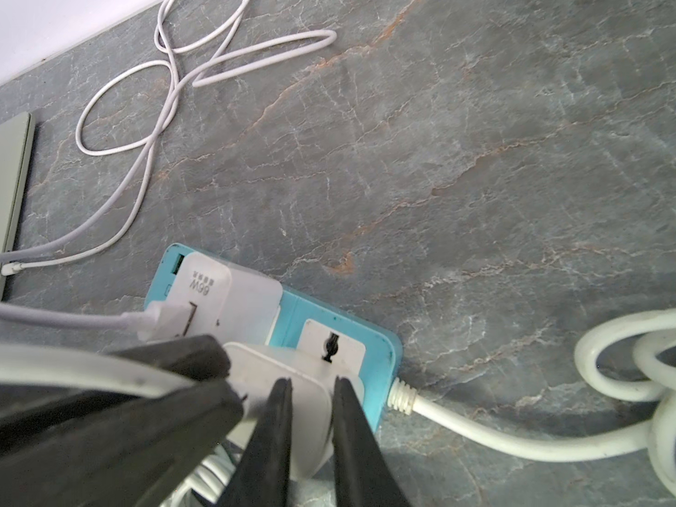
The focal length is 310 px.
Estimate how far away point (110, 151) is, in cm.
30.4
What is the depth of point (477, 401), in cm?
15.2
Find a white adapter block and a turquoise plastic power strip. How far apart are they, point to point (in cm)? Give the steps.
White adapter block: at (234, 298), depth ~ 13.8 cm
Turquoise plastic power strip: at (298, 308), depth ~ 15.7 cm
Gap in the image plane ~ 2.9 cm
Depth gap = 15.7 - 13.8 = 1.9 cm
Total distance = sqrt(gap in the image plane**2 + depth gap**2) = sqrt(2.9**2 + 1.9**2) = 3.5 cm
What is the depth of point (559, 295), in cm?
15.2
